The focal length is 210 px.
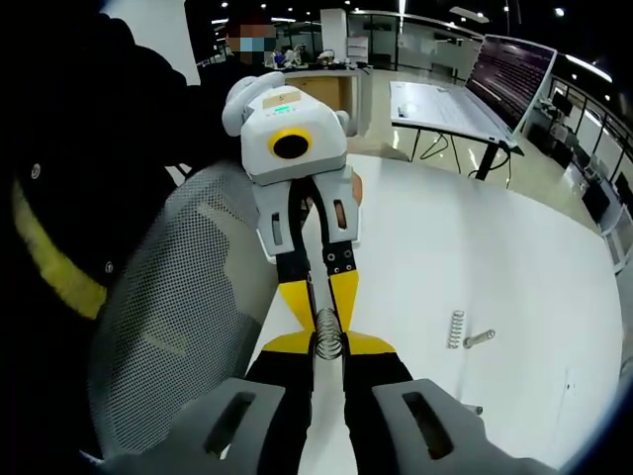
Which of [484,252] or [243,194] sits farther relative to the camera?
[484,252]

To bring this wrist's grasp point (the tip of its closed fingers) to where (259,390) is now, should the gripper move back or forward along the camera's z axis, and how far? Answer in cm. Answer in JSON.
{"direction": "back", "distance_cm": 7.3}

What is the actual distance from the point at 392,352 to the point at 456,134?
1.242 feet

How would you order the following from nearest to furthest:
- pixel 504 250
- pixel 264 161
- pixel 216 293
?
pixel 264 161
pixel 216 293
pixel 504 250

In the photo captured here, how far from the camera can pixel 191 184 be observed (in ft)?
0.640

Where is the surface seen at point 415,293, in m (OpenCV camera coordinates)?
(0.125, 0.070, 0.262)

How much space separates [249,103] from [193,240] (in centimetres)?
16.2

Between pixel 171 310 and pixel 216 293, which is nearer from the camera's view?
pixel 171 310

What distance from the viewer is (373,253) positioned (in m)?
0.304

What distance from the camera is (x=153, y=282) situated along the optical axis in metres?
0.162

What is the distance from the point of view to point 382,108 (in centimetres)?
256.3

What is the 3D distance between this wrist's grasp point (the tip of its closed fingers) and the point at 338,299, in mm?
29

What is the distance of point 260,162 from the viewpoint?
0.433 feet

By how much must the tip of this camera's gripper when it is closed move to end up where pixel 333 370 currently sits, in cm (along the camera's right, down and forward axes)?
(0.7, 8.9, 8.9)

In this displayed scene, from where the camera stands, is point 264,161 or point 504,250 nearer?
point 264,161

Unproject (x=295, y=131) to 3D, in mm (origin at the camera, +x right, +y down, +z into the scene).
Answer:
(-17, -65, 109)

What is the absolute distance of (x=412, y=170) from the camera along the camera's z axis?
41.9 cm

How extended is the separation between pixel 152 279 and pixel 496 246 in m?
0.507

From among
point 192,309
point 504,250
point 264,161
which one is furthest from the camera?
point 504,250

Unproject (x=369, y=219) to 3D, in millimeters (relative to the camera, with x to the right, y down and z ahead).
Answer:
(75, -39, 344)

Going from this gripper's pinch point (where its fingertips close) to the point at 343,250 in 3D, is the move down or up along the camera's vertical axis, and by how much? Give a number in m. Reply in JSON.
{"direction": "up", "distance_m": 0.056}

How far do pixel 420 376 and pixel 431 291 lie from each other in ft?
0.388

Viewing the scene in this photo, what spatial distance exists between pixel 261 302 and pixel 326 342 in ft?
0.670

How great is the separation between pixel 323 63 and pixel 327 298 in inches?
86.92

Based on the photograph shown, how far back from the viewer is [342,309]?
0.144 meters

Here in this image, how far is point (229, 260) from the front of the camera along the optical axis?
247mm

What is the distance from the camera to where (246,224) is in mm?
267
